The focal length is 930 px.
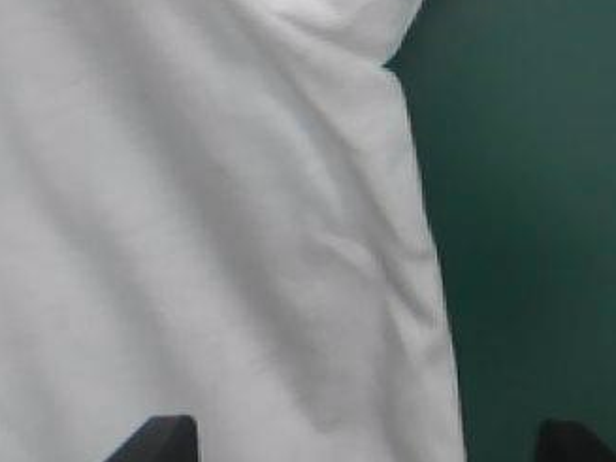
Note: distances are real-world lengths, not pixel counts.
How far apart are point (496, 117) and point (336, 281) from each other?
0.049 metres

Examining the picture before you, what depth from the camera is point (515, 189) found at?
196mm

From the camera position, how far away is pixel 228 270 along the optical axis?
205mm

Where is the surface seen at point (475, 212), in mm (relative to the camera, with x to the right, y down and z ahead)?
(36, -4, 198)

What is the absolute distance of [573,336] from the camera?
199 mm

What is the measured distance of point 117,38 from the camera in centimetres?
20.2

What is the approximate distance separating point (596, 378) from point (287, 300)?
0.227 ft

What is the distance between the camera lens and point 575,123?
7.60 inches

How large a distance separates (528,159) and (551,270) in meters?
0.024

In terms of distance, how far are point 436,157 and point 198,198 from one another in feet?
0.171

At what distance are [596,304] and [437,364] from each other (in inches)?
1.43

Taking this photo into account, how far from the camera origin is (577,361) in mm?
199

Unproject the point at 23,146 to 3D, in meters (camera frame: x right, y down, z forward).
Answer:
(-0.062, -0.018, 0.207)

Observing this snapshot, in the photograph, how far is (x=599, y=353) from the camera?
0.198 m

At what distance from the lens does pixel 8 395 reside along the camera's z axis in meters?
0.214

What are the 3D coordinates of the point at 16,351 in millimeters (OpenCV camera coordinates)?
(-65, 27, 212)

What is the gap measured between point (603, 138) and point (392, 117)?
1.75 inches

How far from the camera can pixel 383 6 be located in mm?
165
